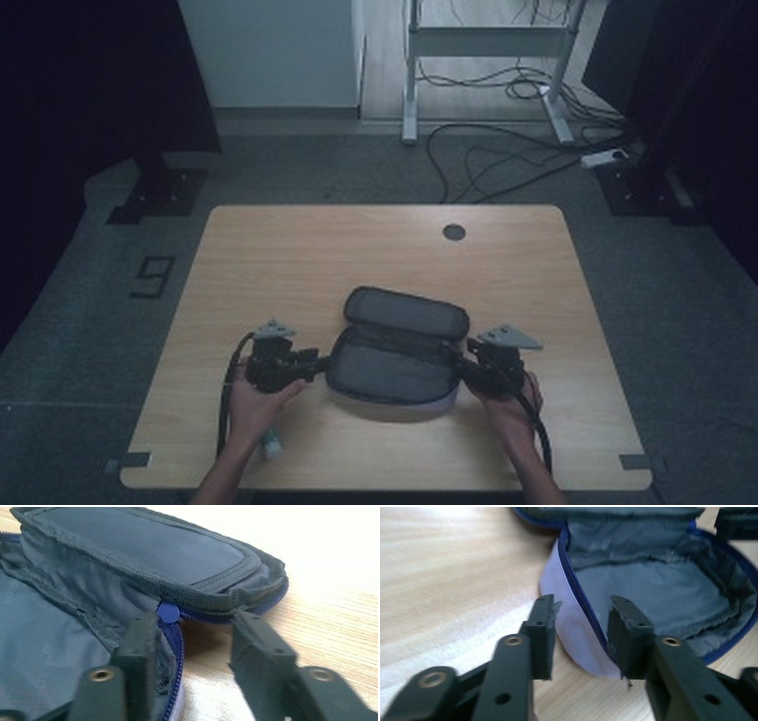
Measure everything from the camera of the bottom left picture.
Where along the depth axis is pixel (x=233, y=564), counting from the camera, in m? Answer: 0.16m.
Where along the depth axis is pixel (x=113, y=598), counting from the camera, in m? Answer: 0.15m.
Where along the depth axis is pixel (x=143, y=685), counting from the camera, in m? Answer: 0.07m.
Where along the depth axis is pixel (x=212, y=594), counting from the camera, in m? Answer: 0.13m.
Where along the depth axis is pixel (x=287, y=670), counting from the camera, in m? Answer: 0.08m.
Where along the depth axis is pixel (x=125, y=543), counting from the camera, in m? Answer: 0.17m.
